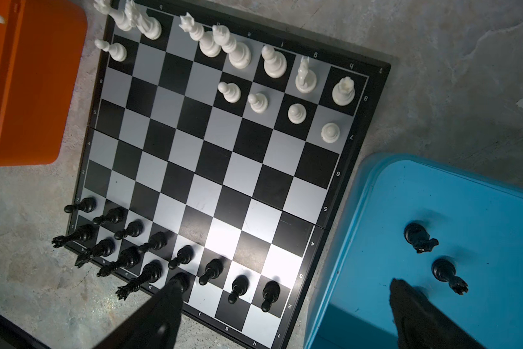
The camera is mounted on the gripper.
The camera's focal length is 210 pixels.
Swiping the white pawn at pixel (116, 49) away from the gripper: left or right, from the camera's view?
Left

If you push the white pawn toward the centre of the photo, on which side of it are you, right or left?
Left

